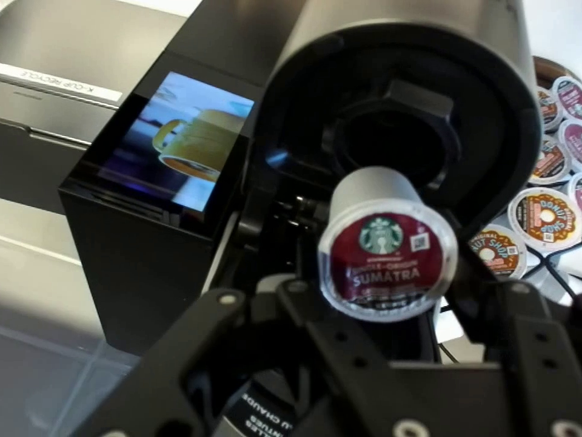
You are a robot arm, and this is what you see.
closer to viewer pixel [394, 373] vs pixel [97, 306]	Pixel [394, 373].
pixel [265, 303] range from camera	12.6 cm.
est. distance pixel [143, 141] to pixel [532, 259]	27.7 cm.
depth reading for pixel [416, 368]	9.5 cm.
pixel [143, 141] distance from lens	24.9 cm.
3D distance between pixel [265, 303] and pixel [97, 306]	24.6 cm.
